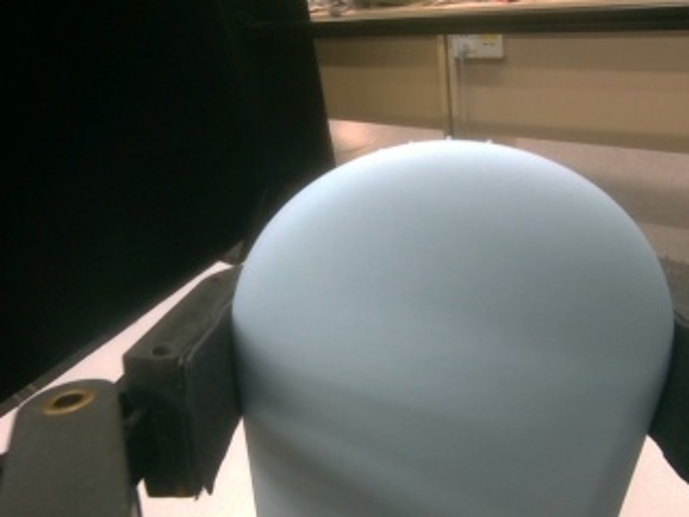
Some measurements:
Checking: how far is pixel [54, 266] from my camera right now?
119cm
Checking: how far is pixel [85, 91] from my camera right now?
113cm
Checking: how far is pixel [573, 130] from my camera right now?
147cm
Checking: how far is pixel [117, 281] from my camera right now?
134cm
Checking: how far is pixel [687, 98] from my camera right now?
123cm
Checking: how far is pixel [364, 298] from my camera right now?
7cm
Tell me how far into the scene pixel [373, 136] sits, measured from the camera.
260cm
